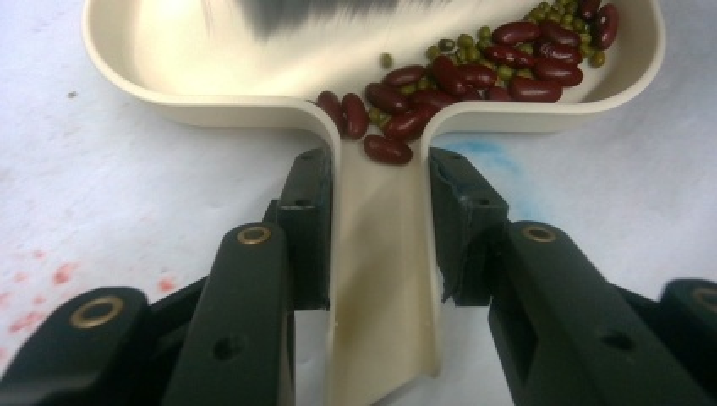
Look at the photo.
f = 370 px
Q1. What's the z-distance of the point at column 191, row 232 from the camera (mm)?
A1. 116

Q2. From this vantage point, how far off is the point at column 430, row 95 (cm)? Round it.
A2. 11

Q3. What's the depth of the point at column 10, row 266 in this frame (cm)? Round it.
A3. 11

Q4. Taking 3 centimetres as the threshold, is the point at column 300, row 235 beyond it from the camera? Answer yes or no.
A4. yes

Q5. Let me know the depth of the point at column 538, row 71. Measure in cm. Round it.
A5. 11

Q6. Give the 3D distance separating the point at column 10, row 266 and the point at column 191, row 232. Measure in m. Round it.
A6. 0.06

